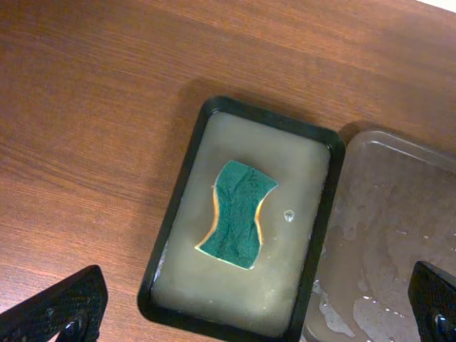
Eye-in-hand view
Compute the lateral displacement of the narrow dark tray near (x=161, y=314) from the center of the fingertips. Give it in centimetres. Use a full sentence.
Centering the tool tip on the narrow dark tray near (x=161, y=314) calls for a sideways translation of 11.4 cm to the left.
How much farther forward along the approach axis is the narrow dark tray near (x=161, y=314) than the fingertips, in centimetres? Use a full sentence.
The remaining forward travel before the fingers are even with the narrow dark tray near (x=161, y=314) is 17.3 cm.
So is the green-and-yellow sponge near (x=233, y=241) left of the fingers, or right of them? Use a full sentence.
Compared with the jaws, the green-and-yellow sponge near (x=233, y=241) is off to the left.
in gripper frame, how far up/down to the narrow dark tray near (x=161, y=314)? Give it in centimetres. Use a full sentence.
For the arm to point straight at the narrow dark tray near (x=161, y=314), its up/down shift in the tool frame is 23.1 cm down.
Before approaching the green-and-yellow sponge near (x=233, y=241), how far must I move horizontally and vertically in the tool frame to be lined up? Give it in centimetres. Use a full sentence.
Aligning the claw with the green-and-yellow sponge near (x=233, y=241) in gripper coordinates takes 3.2 cm to the left and 16.3 cm down.
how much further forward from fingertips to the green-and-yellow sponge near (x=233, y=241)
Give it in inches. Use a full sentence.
The along-axis distance from the fingertips to the green-and-yellow sponge near (x=233, y=241) works out to 8.7 in.
